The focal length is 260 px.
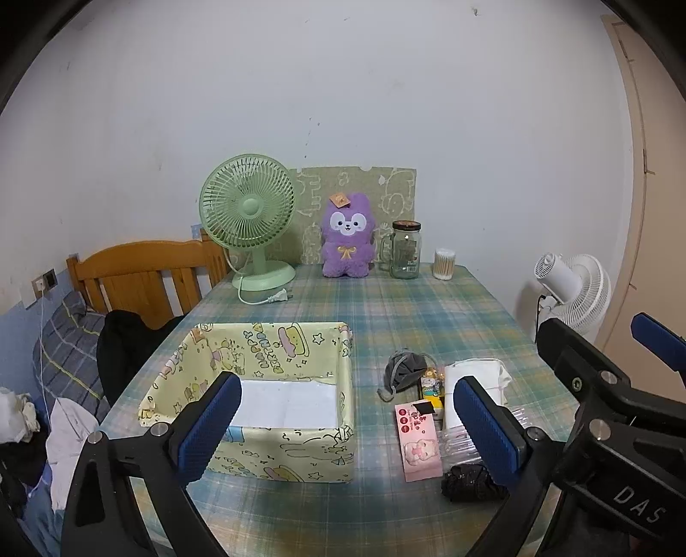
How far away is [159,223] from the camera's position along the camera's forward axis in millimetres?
698

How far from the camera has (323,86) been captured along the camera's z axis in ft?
1.773

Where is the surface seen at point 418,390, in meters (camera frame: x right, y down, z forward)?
(0.096, 0.120, 0.326)

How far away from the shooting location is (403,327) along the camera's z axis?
47.2cm

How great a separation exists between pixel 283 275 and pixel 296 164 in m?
0.309

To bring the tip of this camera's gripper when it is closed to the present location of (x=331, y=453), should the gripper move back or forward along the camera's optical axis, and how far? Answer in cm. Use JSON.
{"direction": "forward", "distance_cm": 5.1}

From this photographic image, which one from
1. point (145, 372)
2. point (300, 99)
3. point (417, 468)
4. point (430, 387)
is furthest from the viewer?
point (300, 99)

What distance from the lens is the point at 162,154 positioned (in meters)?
0.597

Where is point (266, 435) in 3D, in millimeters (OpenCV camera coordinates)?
(-58, 100, 170)

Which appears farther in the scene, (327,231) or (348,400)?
(327,231)

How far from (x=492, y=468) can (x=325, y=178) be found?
725 mm

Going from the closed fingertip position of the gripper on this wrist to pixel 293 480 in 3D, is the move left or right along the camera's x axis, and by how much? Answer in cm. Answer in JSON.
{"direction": "left", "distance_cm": 5.0}

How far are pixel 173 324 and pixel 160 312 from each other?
85mm

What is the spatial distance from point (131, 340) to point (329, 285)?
69.6 centimetres

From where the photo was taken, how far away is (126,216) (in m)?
0.677

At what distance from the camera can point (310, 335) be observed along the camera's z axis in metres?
0.307

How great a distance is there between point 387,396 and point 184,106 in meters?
0.933

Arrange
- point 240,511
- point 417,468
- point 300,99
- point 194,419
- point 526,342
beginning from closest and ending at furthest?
point 194,419 < point 240,511 < point 417,468 < point 526,342 < point 300,99

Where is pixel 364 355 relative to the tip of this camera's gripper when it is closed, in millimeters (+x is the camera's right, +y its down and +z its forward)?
(30, 52, 273)

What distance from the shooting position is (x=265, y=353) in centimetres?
31.4

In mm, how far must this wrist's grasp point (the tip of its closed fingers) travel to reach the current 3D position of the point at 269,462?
140

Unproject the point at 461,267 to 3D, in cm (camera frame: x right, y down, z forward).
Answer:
(34.9, -9.7, 74.0)

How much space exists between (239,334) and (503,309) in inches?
20.76

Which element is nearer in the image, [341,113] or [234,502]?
[234,502]

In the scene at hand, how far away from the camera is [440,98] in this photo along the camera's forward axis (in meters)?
0.545

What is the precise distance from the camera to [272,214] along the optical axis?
53.8 centimetres

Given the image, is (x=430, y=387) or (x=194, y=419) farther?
(x=430, y=387)
